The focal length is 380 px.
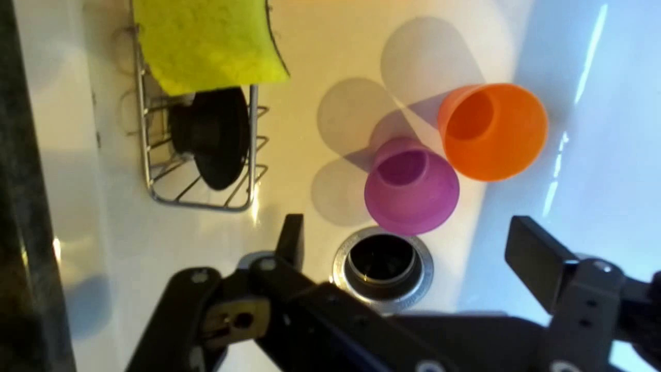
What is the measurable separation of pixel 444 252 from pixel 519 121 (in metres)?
0.162

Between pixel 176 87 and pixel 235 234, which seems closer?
pixel 176 87

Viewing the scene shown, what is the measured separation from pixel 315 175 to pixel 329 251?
9.2 cm

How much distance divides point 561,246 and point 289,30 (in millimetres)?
315

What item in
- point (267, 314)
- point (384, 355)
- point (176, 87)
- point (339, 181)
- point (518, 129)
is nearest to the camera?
point (384, 355)

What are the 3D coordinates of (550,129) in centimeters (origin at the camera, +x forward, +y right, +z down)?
(36.7, 21.0, -5.5)

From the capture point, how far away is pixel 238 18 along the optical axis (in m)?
0.206

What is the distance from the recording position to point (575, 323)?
8.4 cm

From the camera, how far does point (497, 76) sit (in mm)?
362

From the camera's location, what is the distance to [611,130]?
0.368 m

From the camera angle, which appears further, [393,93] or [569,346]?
[393,93]

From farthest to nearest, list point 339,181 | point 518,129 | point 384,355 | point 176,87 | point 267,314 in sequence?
point 339,181 > point 518,129 > point 176,87 > point 267,314 > point 384,355

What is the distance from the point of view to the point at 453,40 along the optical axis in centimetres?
35.6

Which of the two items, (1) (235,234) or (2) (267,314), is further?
(1) (235,234)

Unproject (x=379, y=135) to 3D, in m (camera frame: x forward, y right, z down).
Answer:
(0.390, 0.048, -0.053)

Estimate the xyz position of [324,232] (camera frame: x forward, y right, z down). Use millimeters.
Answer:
(429, -11, 52)

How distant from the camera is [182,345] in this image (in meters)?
0.083

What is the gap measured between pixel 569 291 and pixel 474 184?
317mm

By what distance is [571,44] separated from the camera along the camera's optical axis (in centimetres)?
34.4

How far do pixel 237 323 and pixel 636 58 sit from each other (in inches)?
16.25

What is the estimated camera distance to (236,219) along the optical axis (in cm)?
42.5

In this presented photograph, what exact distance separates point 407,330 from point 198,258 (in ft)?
1.323

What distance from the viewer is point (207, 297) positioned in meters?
0.099
